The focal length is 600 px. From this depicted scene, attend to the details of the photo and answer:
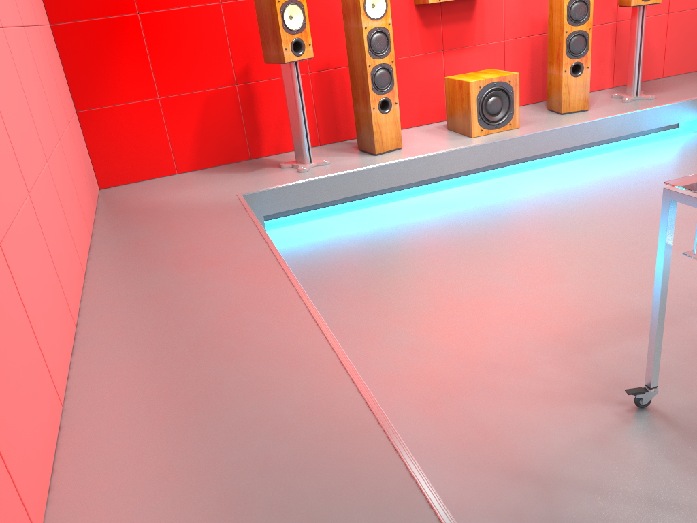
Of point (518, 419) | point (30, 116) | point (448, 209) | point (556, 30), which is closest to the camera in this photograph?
point (518, 419)

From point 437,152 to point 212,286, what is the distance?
6.30ft

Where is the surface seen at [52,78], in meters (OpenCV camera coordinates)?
(-1.50, -0.93, 3.06)

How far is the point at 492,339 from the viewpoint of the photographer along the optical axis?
7.25ft

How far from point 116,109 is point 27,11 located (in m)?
0.97

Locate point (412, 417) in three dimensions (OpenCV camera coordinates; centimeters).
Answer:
(20, 48, 187)

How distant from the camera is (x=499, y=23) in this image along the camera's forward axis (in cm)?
439

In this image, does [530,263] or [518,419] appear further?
[530,263]

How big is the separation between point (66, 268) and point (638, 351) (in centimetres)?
205

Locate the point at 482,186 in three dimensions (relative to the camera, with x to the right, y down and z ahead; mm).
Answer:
(850, -475, 3816)

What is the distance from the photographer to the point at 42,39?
3.07m

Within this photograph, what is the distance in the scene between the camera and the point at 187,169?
4.04m

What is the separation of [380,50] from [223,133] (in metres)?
1.18

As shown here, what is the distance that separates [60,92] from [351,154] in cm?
173

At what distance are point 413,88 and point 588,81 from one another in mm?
1203

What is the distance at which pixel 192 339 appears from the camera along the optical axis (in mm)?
1971

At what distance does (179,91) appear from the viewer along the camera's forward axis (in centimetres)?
385

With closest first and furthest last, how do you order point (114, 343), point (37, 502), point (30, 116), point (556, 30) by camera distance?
point (37, 502), point (114, 343), point (30, 116), point (556, 30)

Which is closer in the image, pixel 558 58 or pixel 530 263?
pixel 530 263

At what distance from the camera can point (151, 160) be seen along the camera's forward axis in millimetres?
3942

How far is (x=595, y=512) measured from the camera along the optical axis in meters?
1.46

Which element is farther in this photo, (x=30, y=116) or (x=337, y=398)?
(x=30, y=116)

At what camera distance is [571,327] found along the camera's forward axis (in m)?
2.22
